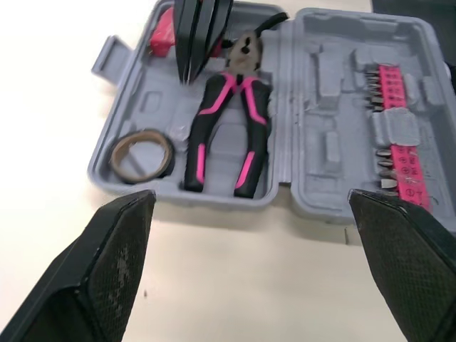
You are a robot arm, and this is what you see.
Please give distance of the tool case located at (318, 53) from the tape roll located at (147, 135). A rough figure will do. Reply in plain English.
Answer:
Close to 16 centimeters.
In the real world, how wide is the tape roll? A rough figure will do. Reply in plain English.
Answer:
It's about 4 centimeters across.
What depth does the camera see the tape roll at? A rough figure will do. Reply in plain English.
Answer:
Roughly 20 centimeters.
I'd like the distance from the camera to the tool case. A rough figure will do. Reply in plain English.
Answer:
Around 23 centimeters.
